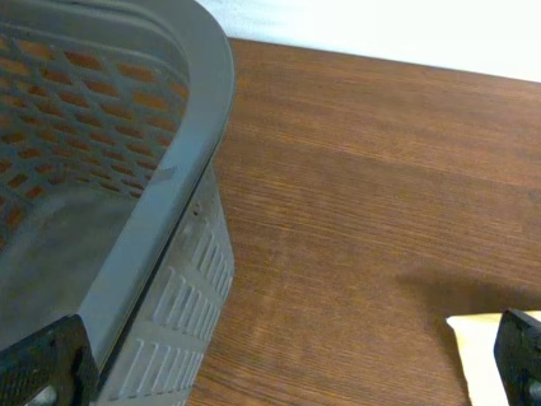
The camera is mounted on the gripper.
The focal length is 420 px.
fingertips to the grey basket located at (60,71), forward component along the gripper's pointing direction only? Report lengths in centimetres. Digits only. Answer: 20.4
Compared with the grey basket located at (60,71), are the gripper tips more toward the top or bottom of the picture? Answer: bottom
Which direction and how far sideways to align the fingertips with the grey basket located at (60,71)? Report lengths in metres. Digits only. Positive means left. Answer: +0.153
